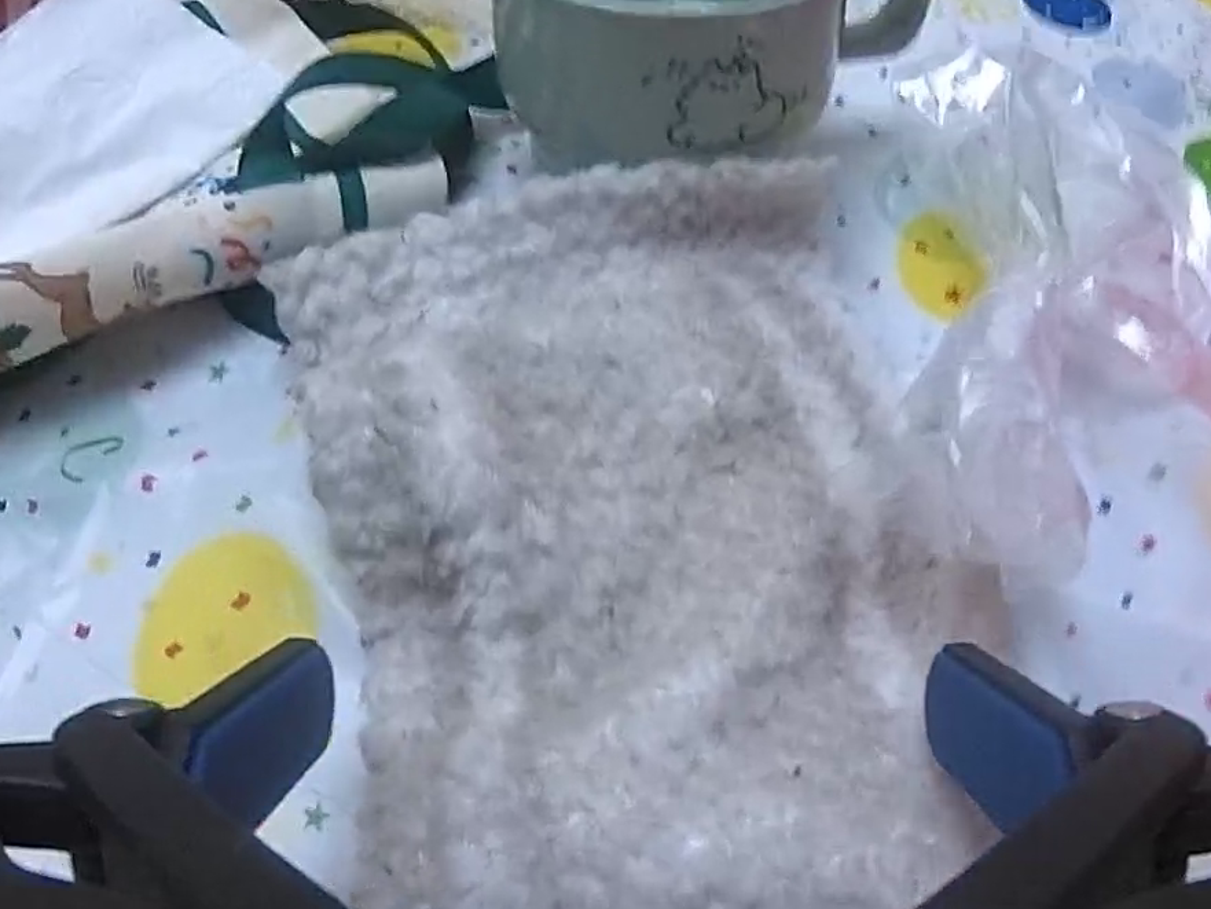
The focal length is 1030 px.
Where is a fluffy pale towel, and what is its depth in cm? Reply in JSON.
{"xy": [653, 622], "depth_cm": 16.1}
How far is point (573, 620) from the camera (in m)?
0.163
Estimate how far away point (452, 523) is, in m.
0.173
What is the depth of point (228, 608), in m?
0.190
